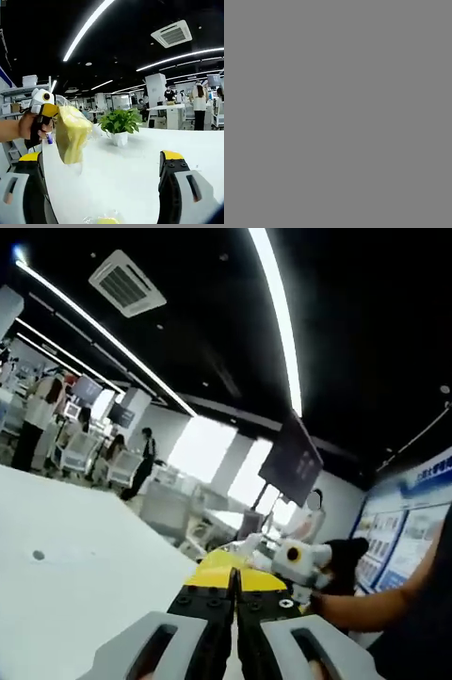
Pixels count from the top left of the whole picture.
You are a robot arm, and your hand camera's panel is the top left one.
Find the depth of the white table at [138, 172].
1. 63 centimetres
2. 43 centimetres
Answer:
2. 43 centimetres
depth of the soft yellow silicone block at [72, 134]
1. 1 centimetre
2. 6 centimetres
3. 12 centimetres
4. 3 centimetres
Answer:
3. 12 centimetres
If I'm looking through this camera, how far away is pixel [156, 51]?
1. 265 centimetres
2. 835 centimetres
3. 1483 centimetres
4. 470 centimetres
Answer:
1. 265 centimetres
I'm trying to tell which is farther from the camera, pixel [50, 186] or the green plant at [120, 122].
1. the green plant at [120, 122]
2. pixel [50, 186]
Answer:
1. the green plant at [120, 122]
